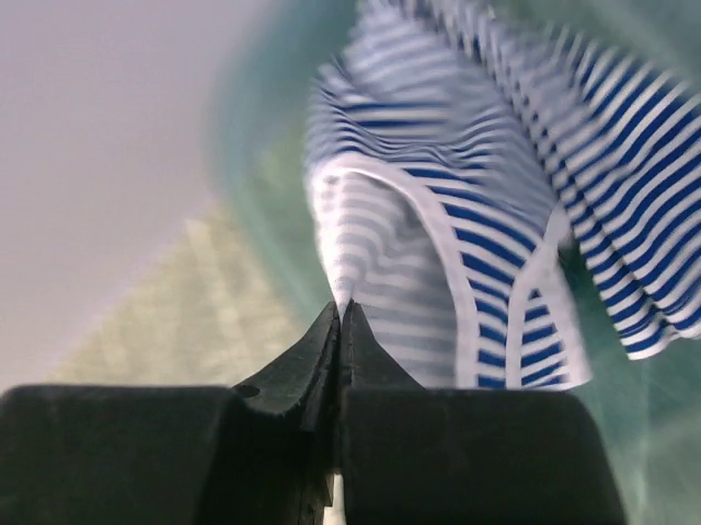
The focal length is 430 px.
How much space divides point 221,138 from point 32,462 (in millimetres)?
312

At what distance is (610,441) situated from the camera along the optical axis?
0.27 metres

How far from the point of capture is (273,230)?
357 mm

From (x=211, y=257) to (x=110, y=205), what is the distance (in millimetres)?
99

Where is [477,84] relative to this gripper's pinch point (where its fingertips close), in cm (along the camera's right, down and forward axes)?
(7.3, -12.0, 9.8)

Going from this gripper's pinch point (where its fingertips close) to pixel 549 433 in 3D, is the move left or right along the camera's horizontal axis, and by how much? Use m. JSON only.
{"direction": "right", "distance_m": 0.019}

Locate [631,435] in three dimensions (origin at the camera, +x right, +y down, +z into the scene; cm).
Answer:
(16.9, 10.9, 26.4)

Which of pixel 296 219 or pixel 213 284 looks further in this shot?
pixel 213 284

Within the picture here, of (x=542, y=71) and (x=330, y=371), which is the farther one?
(x=542, y=71)

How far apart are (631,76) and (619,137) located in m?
0.03

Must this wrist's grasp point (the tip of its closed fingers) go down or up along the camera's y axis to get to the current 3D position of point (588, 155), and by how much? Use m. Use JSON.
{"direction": "up", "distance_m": 0.076}

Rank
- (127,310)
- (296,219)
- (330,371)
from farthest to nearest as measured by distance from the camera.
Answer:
(127,310) > (296,219) > (330,371)

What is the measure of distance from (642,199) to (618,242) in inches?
0.99

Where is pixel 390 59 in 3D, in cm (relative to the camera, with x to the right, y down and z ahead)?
(1.8, -11.5, 24.4)

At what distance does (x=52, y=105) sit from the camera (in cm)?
21.2

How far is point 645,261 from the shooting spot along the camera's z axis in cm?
22.6

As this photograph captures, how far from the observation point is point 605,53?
23.5cm

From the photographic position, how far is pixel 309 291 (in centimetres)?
34.6

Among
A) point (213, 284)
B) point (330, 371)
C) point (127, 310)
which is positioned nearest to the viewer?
point (330, 371)

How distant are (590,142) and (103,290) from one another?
0.41 meters

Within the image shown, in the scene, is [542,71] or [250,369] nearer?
[542,71]

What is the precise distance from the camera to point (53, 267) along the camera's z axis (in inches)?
12.65

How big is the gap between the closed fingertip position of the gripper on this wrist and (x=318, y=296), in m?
0.20

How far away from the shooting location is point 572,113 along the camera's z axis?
23.9 cm

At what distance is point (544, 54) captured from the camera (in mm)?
245

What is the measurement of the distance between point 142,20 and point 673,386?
13.57 inches

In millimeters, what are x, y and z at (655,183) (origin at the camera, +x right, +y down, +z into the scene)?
(155, -41, 223)
